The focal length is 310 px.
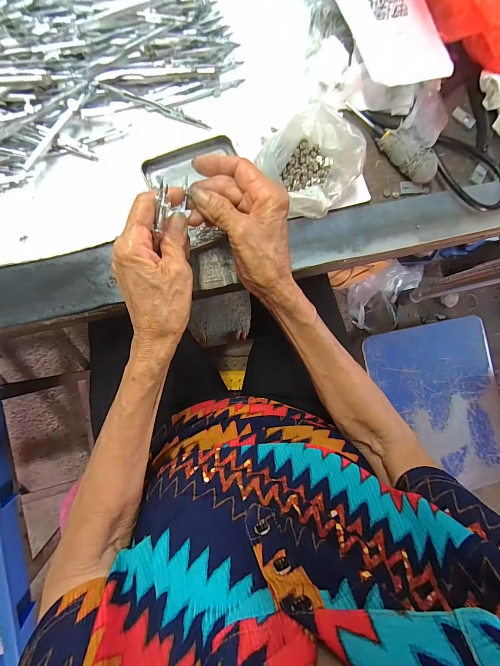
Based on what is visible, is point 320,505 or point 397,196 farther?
point 397,196

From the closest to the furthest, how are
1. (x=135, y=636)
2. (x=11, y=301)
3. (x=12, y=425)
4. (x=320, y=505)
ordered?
(x=135, y=636) → (x=320, y=505) → (x=11, y=301) → (x=12, y=425)

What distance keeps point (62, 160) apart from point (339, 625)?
1.335ft

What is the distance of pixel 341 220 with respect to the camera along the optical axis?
0.335m

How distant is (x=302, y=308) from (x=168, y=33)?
29.1 cm

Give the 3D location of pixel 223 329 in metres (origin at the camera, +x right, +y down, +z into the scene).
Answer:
(-0.082, -0.010, 0.975)

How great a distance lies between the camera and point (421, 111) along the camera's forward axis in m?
0.329

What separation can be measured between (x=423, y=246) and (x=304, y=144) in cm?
17.8

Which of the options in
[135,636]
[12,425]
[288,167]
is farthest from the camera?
[12,425]

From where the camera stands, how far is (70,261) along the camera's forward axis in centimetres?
28.2

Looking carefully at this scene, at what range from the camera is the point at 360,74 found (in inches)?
12.86

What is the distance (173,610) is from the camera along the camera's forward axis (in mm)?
200

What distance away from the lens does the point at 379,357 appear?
913mm

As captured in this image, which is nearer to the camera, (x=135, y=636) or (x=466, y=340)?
(x=135, y=636)

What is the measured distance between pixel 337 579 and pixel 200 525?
10.5 centimetres

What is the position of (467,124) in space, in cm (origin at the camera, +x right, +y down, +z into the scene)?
(26.0, -25.0, 37.4)

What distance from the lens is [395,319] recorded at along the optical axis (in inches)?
39.41

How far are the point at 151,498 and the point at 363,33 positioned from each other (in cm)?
49.7

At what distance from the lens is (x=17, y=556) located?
1.300 ft

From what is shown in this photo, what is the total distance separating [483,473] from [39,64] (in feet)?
4.221

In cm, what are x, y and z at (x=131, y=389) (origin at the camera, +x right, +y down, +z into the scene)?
(-9.0, 4.3, 23.8)

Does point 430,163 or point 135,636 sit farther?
point 430,163

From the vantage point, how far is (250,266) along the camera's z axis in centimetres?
24.6
